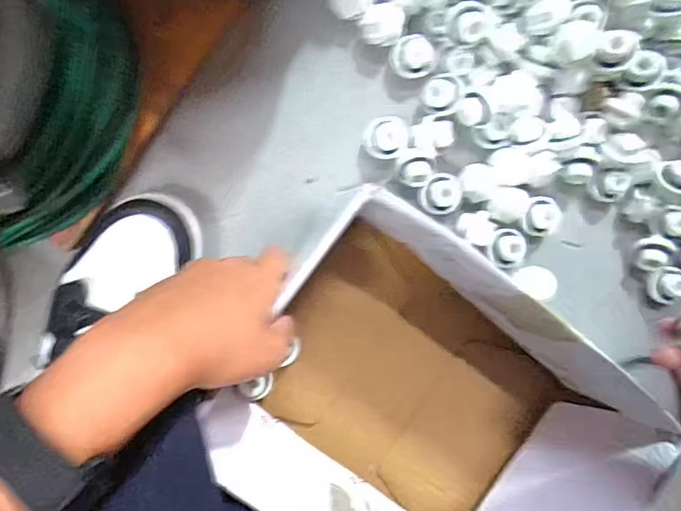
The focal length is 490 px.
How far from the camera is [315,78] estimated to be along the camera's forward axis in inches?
15.53

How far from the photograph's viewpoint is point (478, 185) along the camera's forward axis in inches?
16.07

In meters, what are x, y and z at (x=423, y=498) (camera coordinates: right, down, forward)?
(0.072, 0.213, 0.436)

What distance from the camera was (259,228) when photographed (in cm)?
39.2

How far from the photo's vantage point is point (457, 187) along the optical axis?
1.323 ft

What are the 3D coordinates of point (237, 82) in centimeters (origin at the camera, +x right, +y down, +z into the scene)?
(-8.3, -13.8, 38.1)

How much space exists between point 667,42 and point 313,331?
0.373 m

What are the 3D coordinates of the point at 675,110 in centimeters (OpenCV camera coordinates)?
(26.1, -11.4, 40.3)

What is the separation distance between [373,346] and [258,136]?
0.650 feet

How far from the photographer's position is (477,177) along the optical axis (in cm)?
40.9

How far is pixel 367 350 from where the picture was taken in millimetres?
411

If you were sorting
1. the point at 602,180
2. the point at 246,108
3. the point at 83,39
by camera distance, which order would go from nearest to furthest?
the point at 83,39
the point at 246,108
the point at 602,180

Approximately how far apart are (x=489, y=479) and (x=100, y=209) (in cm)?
40.3

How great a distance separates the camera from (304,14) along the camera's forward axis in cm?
37.8

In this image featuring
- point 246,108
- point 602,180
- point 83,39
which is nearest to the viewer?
point 83,39

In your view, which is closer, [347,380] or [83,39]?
[83,39]

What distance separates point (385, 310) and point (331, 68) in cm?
20.2

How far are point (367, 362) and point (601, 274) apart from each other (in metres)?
0.232

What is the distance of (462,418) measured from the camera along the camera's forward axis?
0.437 meters

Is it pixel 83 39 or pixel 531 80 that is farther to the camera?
pixel 531 80

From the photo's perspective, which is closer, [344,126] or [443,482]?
[344,126]

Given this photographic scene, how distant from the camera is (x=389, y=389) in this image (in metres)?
0.420

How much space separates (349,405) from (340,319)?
0.250 feet
